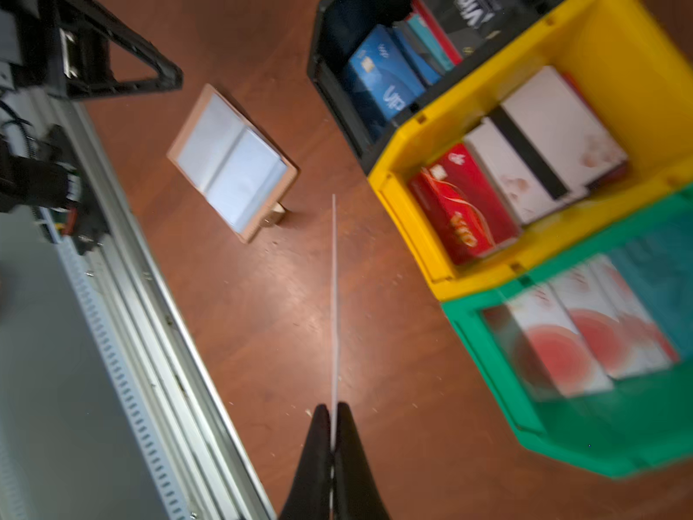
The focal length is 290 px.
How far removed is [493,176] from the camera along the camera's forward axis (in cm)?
25.2

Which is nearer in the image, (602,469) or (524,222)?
(602,469)

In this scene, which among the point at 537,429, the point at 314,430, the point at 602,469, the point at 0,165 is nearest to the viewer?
the point at 314,430

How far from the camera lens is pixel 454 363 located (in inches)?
11.17

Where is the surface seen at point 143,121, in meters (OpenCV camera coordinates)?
(-0.287, -0.184, 0.395)

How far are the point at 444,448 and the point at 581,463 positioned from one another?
11.9 cm

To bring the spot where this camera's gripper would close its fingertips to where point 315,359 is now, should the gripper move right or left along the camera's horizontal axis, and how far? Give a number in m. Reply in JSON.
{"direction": "left", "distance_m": 0.030}

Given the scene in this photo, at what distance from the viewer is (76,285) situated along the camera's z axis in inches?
17.53

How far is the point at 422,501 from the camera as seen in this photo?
0.986 feet

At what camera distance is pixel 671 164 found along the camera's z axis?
0.178m

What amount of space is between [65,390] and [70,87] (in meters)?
0.477

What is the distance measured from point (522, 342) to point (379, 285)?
0.430 ft

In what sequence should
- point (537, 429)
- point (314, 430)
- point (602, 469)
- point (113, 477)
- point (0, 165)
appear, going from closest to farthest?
point (314, 430), point (602, 469), point (537, 429), point (0, 165), point (113, 477)

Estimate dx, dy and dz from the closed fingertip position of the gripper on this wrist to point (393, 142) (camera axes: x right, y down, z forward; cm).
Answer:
(4.0, -13.1, 12.4)

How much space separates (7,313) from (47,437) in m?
0.224

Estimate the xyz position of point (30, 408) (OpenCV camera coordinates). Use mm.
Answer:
(-561, 247, 496)

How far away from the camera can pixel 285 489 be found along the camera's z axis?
34.8cm

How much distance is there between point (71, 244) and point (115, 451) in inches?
12.13

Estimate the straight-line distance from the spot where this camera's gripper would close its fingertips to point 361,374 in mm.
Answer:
229

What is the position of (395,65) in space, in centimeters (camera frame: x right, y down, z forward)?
(4.3, -16.5, 26.2)

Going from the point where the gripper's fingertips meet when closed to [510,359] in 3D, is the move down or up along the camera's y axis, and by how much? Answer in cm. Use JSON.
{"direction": "down", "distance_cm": 3.1}

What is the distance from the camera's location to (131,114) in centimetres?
40.2

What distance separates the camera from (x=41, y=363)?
48.2 cm

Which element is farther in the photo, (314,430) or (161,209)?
(161,209)

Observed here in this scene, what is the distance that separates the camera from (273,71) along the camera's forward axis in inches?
12.95

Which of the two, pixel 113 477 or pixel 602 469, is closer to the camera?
pixel 602 469

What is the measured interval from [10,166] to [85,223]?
102mm
